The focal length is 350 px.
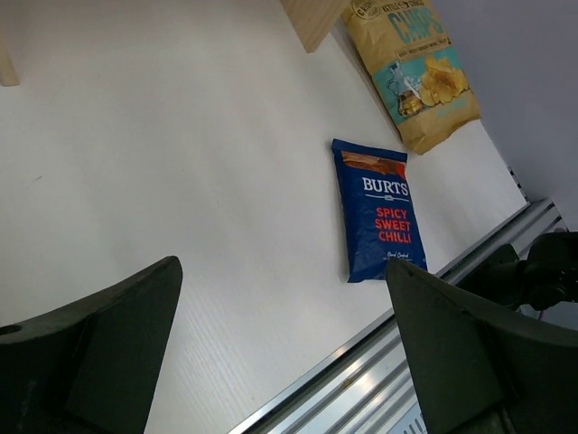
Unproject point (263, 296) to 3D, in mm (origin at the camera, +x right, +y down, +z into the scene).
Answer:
(-30, 84, 392)

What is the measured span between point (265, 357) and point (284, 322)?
0.142ft

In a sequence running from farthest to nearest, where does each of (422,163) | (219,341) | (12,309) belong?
(422,163) → (219,341) → (12,309)

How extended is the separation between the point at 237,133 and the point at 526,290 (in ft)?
1.41

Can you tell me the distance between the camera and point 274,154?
0.45 metres

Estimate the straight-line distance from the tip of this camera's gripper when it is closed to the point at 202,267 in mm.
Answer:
243

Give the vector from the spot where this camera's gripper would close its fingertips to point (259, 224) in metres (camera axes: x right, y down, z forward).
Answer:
(-0.034, -0.014, 0.266)

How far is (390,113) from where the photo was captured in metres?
0.56

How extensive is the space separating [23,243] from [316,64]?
0.44 m

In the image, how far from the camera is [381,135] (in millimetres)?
554

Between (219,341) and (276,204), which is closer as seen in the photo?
(219,341)

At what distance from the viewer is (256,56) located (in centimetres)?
49.0

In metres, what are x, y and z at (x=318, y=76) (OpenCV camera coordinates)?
(0.042, -0.217, 0.530)

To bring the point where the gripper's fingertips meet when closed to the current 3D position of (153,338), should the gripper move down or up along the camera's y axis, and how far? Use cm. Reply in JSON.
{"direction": "down", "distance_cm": 2.0}

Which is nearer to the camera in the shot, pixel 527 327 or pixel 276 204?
pixel 527 327

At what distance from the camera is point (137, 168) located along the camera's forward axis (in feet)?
1.22

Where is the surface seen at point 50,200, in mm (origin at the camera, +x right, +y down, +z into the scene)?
(-226, -19, 328)

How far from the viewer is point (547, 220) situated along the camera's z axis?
2.279ft

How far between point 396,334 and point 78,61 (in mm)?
495

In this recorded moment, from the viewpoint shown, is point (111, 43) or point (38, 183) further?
point (111, 43)

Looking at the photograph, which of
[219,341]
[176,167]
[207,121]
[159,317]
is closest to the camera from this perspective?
[159,317]

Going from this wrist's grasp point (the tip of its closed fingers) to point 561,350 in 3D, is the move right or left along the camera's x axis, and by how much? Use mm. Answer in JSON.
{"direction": "right", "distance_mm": 45}

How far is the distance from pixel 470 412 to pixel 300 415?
0.33 m

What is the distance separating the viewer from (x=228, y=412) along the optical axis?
34.2 cm

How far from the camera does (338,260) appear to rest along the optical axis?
1.472 ft

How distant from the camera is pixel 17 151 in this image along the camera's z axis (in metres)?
0.33

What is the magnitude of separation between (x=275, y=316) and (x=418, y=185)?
0.32 metres
